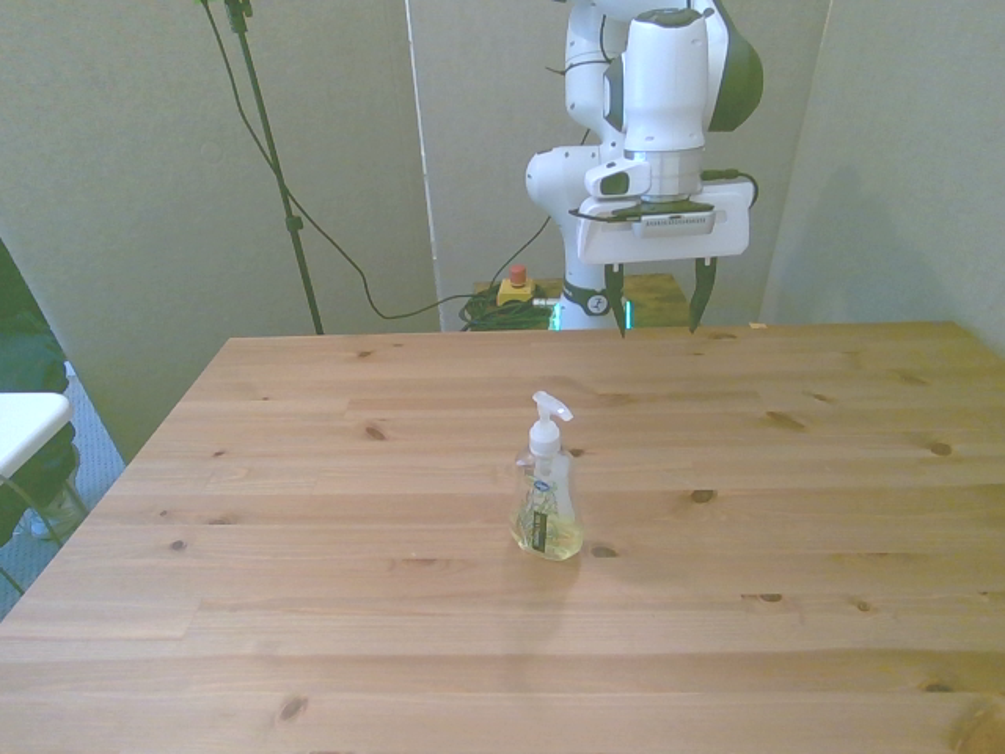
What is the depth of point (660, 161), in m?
0.644
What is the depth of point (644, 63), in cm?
61.3
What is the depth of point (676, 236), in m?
0.703
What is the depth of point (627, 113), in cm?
65.4
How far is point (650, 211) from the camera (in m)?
0.683
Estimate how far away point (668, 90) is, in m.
0.613
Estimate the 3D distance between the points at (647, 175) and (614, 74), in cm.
12.3
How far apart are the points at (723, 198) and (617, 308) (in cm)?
16.9
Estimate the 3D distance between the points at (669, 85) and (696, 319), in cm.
27.1
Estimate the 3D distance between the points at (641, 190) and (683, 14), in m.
0.167
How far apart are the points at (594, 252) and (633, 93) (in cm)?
16.9
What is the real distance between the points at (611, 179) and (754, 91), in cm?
20.1
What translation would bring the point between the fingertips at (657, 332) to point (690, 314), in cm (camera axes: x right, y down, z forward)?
3.9, -2.1, -0.9
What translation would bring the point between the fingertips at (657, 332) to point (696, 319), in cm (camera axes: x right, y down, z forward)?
4.3, -1.4, -2.1
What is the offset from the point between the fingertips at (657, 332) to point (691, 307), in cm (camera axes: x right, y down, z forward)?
3.8, -2.9, -1.9
